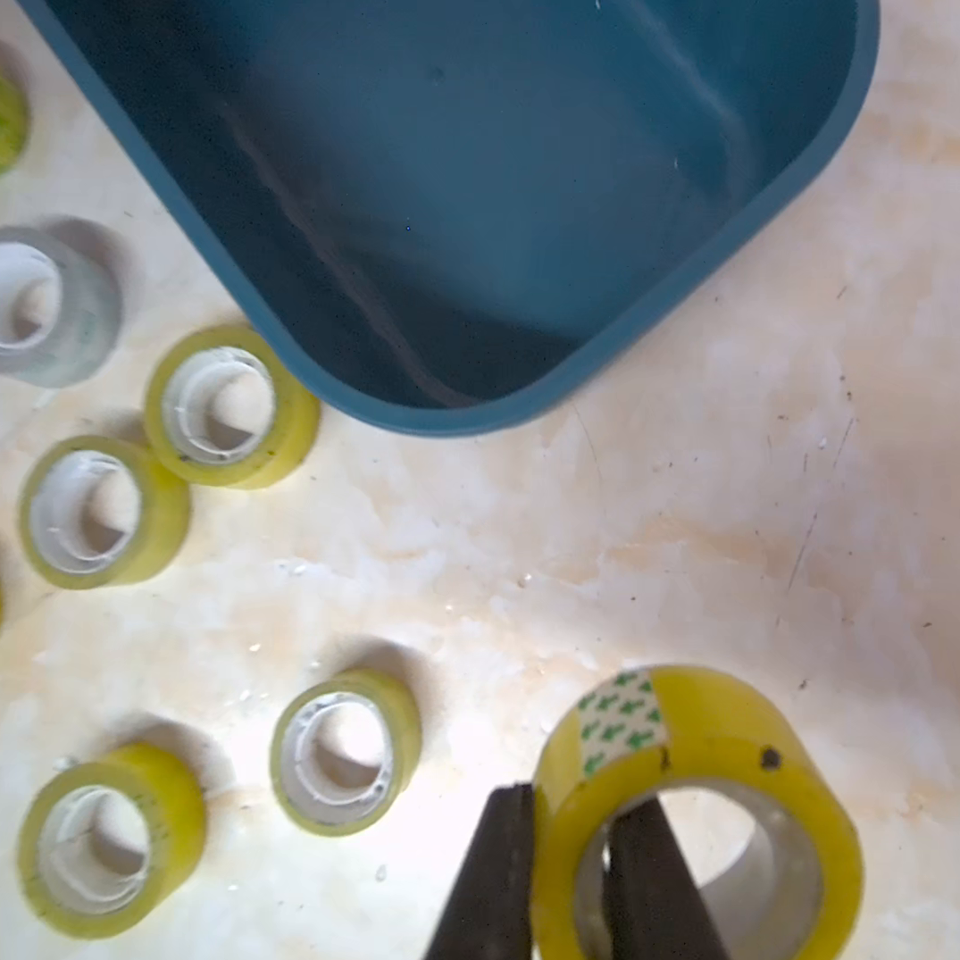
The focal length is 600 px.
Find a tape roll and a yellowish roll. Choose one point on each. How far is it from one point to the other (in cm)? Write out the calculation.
Tape roll: pixel (663, 729), depth ≈ 8.0 cm
Yellowish roll: pixel (98, 870), depth ≈ 19.2 cm
Offset in the image plane ≈ 18.1 cm
Depth offset = 19.2 - 8.0 = 11.2 cm
Total distance = √(offset in the image plane² + depth offset²) = √(18.1² + 11.2²) = 21.3 cm
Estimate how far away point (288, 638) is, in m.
0.202
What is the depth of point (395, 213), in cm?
21.0
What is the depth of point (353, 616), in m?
0.202
